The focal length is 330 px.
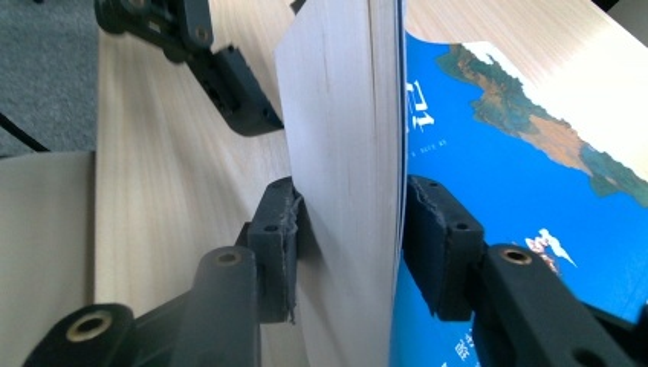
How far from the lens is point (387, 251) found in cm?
8.3

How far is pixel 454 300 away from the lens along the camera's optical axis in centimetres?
7.5

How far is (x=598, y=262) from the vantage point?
0.212 meters

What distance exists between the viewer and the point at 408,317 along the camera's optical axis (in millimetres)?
164

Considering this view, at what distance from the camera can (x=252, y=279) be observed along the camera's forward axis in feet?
0.200

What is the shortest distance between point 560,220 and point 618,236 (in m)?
0.045

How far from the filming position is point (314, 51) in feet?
0.282

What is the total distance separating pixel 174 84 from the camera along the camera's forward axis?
210mm

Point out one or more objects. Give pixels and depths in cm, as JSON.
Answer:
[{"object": "blue book cover", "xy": [491, 201], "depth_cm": 21.8}]

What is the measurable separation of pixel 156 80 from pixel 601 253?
30.9 centimetres

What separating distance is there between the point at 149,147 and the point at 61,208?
0.106 metres

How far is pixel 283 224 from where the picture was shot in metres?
0.077

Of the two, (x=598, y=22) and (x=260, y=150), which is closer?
(x=260, y=150)

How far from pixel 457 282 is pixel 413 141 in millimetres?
167

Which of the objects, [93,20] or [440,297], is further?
[93,20]

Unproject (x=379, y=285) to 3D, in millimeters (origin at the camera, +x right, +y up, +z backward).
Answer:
(14, -26, -85)

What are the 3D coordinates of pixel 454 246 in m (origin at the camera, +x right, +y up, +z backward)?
(0.028, -0.014, -0.072)

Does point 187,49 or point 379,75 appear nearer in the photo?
point 379,75
